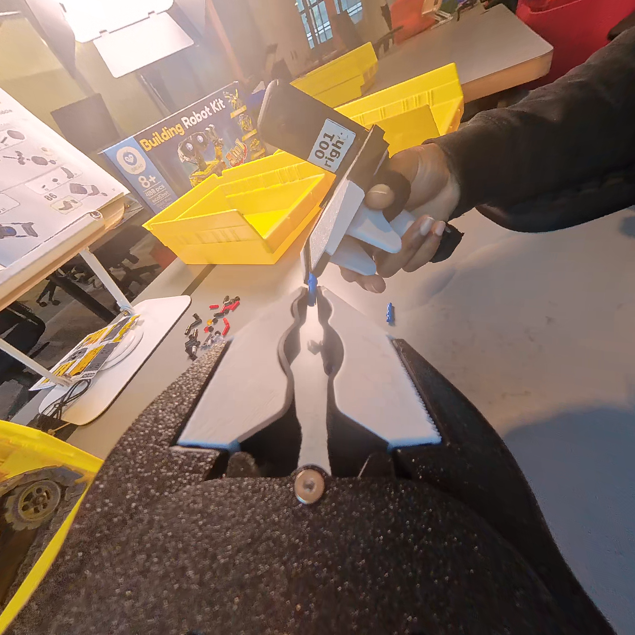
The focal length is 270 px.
Of the two, pixel column 462, row 122 and pixel column 262, row 352, which is closest to the camera?
Closer: pixel column 262, row 352
Of the two, pixel column 46, row 415 and pixel column 458, row 198, which is closest to the camera?
Closer: pixel column 458, row 198
Of the two, pixel column 534, row 446 and pixel column 221, row 28, which is closest to the camera?
Closer: pixel column 534, row 446
Measure the straight-line distance from pixel column 534, row 446 to pixel column 262, row 352. Report lengths in inches.
Close to 6.8 in.
I'd like the distance from the camera to pixel column 444, row 253. Report lengths in inches.
Close to 9.5 in.
